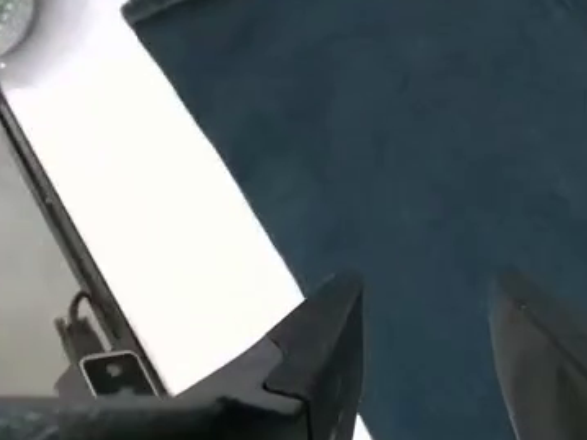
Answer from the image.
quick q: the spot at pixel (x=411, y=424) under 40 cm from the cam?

yes

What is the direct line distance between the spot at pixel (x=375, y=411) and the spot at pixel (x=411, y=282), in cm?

7.6

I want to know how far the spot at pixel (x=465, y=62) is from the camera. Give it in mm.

300

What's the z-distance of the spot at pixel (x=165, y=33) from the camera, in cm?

42.4

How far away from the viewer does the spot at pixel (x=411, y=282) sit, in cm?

30.0

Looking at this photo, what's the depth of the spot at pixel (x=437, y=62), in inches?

12.2

